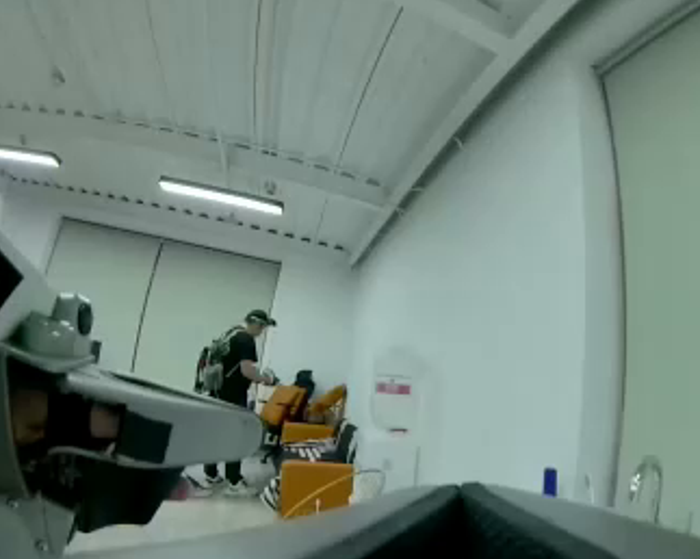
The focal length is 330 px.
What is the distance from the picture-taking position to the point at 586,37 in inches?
39.81

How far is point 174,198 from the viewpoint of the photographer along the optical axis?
451.3cm

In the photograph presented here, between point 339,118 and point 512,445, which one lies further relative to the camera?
point 339,118

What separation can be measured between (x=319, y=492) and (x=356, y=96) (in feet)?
8.506

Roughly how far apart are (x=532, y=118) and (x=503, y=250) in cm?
67.2

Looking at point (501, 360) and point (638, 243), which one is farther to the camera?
point (501, 360)

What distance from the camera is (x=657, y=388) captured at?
0.569 meters

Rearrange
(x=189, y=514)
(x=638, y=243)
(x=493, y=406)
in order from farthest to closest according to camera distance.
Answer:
(x=189, y=514) → (x=493, y=406) → (x=638, y=243)

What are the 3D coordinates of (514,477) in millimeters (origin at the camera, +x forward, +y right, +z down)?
(842, 502, 649)

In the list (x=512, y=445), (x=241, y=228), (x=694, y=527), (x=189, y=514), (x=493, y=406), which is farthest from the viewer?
(x=241, y=228)

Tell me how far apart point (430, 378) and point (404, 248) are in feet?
4.686

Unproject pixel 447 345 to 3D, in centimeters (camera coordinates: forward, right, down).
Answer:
(156.5, 48.1, 33.2)

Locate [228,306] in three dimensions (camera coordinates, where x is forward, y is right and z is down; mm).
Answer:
(4733, -1718, 355)

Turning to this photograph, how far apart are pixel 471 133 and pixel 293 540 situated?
2.341 metres

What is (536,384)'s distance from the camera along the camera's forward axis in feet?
2.856

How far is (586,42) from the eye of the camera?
1.029m

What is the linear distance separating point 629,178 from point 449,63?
53.21 inches

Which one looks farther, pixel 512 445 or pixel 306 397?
pixel 306 397

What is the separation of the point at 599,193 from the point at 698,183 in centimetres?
33.2

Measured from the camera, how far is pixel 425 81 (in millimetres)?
1920

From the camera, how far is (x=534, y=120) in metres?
1.276

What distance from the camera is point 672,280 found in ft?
1.992

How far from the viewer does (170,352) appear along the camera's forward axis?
4468 millimetres
